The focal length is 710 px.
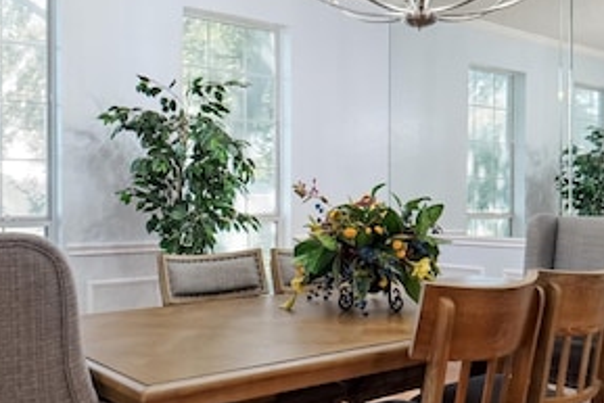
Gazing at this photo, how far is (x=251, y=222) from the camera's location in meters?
4.28

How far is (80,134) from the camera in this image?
4009 mm

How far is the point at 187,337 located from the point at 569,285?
1092 millimetres

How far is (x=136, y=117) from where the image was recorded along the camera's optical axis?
4104 mm

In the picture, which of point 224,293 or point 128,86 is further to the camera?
point 128,86

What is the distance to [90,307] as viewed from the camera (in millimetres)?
4022

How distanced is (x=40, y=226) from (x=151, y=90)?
1.00m

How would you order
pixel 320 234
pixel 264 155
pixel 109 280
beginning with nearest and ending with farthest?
pixel 320 234 < pixel 109 280 < pixel 264 155

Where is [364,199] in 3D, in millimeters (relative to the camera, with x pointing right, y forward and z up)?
(211, 2437, 6)

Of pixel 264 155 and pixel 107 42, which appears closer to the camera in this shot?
pixel 107 42

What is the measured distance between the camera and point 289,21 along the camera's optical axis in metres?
5.03

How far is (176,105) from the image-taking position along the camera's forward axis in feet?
13.7

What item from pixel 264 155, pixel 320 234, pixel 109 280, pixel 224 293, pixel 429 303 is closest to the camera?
pixel 429 303

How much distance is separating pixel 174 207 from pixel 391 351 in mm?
2289

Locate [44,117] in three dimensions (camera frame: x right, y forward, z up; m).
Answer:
(-1.48, 3.99, 0.48)

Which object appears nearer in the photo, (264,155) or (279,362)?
(279,362)

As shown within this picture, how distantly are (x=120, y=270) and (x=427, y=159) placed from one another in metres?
2.55

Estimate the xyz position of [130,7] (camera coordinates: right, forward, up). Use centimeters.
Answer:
(-104, 422, 117)

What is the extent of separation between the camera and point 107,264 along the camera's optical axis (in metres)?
4.11

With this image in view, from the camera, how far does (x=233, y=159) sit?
13.9 feet

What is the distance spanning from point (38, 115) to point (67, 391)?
2.84m

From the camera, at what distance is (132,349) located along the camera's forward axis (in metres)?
1.84

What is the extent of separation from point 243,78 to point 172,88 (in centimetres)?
67
